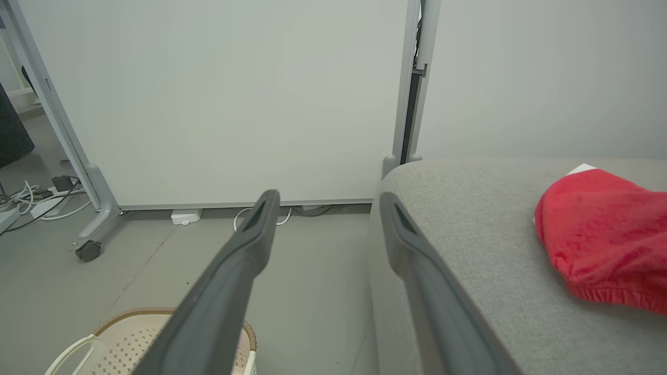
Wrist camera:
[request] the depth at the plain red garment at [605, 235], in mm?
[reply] 212
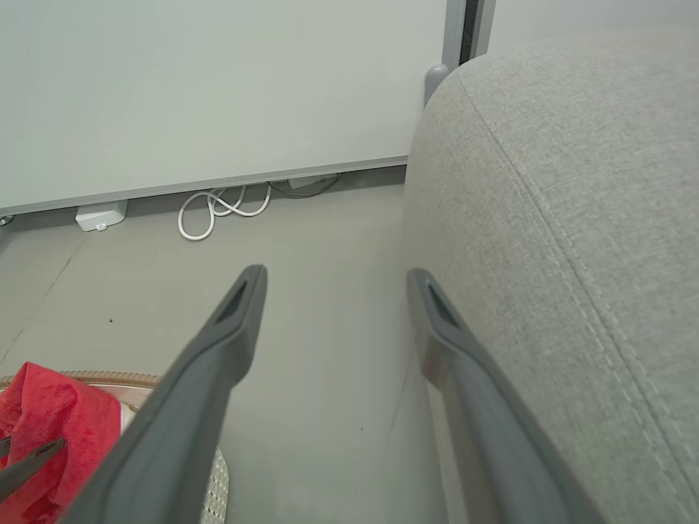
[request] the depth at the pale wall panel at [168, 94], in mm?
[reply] 571
